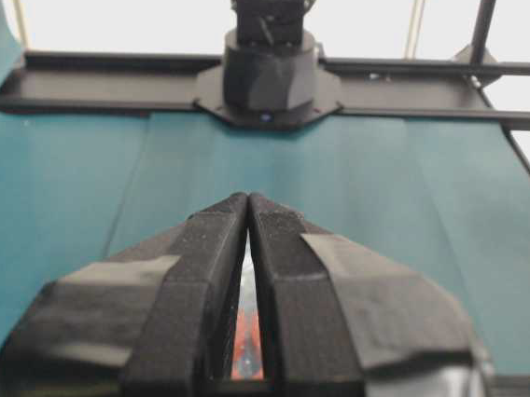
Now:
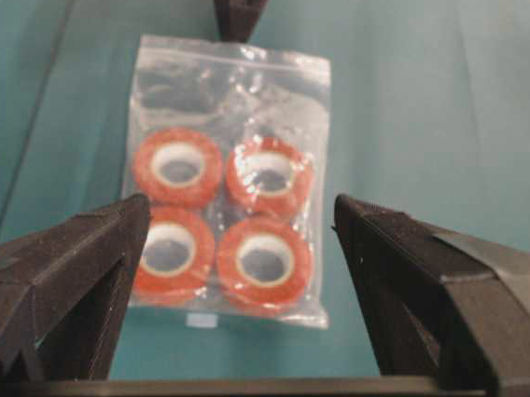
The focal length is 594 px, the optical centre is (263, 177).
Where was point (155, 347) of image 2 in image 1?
out of view
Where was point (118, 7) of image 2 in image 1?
[152, 213]
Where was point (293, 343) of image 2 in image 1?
out of view
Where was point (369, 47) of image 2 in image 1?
[358, 223]
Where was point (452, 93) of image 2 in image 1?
[434, 250]
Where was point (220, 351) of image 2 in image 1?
out of view
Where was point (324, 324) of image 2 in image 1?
out of view
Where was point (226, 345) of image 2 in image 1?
out of view
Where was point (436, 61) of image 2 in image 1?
[416, 227]
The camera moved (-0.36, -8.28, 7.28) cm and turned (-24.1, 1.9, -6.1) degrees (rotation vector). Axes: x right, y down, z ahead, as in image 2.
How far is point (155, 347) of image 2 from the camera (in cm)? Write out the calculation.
Same point in image 1: out of view, so can't triangulate
Estimated depth ≈ 32.9 cm
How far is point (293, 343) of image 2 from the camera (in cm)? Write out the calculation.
Same point in image 1: out of view, so can't triangulate
Estimated depth ≈ 33.9 cm
